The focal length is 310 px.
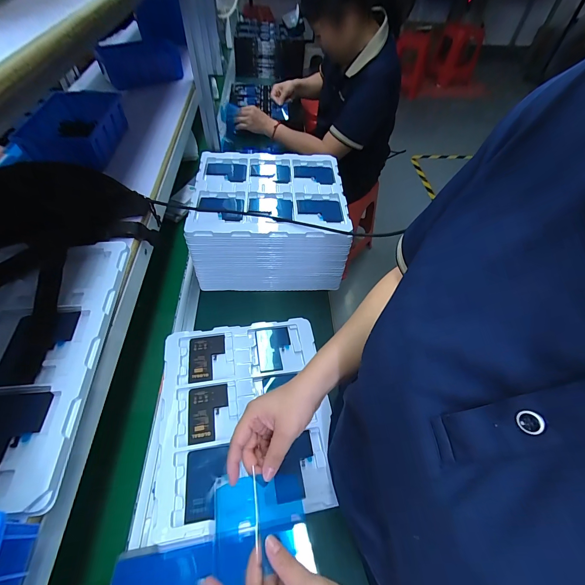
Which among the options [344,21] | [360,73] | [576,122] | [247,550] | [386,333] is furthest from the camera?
[360,73]

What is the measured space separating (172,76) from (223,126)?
11.34 inches

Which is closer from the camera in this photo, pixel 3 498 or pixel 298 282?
pixel 3 498

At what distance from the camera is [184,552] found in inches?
16.44

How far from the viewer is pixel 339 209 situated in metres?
0.631

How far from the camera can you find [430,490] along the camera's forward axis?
7.46 inches

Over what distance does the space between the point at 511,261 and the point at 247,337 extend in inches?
18.96

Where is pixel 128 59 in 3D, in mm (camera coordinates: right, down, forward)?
(-539, -765, 1013)

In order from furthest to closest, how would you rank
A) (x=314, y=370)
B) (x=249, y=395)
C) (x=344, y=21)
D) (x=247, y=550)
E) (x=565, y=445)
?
(x=344, y=21) > (x=249, y=395) > (x=247, y=550) > (x=314, y=370) > (x=565, y=445)

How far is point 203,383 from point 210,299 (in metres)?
0.226

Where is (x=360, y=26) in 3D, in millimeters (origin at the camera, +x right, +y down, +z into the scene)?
(196, -760, 877)

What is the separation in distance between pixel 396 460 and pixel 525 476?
3.25 inches

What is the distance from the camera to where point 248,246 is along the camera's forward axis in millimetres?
602

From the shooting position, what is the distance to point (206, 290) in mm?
701

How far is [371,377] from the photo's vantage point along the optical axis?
261 mm

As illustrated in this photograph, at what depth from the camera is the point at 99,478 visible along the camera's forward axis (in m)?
0.491

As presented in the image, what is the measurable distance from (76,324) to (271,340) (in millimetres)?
323

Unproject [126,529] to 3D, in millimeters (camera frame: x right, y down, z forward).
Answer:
(-258, 369, 481)

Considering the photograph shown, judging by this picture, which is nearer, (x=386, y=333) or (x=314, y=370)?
(x=386, y=333)

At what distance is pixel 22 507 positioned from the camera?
0.259m

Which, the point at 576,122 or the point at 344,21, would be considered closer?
the point at 576,122

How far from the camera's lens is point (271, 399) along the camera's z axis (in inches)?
14.17

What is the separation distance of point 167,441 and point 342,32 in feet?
3.499
